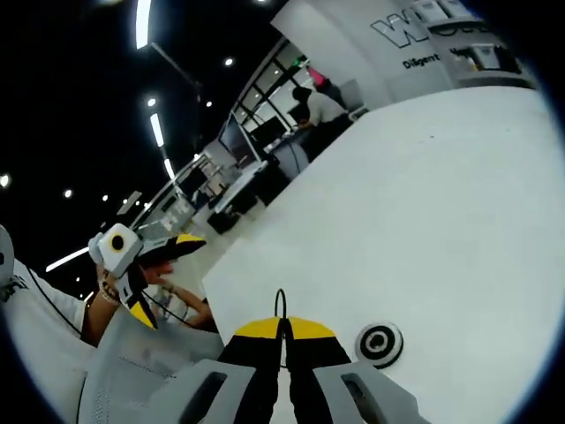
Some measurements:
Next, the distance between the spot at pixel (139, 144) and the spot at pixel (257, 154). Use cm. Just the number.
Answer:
343.3
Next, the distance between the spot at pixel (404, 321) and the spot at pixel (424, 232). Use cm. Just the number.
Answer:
11.2
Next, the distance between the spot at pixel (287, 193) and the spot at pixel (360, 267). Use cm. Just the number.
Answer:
42.9
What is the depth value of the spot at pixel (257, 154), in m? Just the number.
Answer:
0.626
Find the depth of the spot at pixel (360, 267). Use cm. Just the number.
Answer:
21.6
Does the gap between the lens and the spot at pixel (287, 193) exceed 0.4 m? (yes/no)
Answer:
yes
